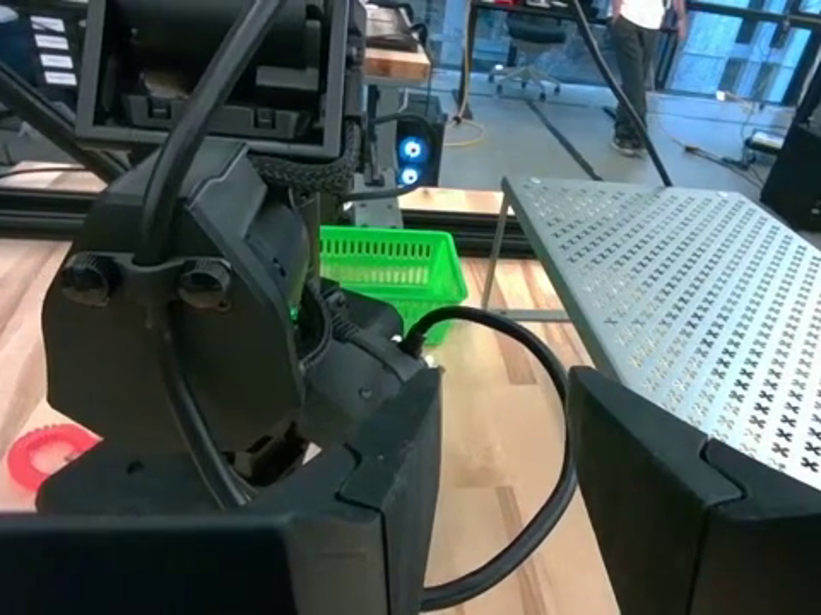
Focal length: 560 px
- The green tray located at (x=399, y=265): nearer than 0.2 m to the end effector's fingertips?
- No
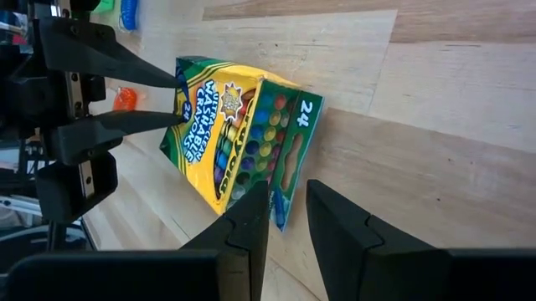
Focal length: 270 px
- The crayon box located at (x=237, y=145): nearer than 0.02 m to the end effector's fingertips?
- No
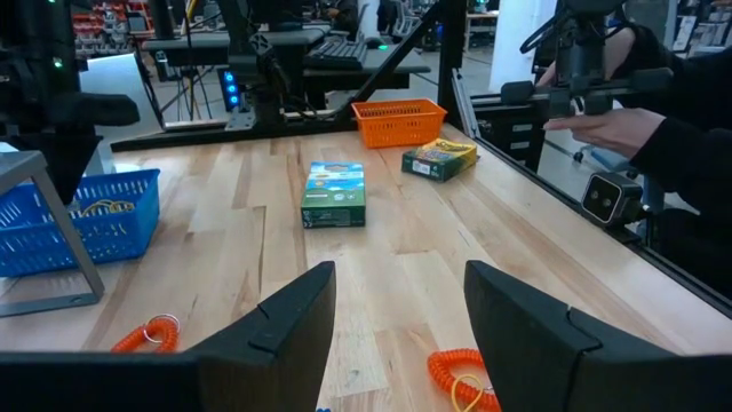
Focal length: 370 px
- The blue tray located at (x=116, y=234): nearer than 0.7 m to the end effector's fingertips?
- Yes
